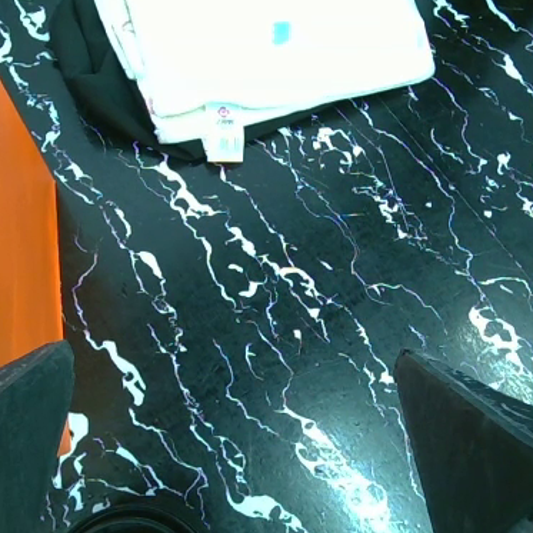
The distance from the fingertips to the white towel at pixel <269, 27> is 15.6 inches.
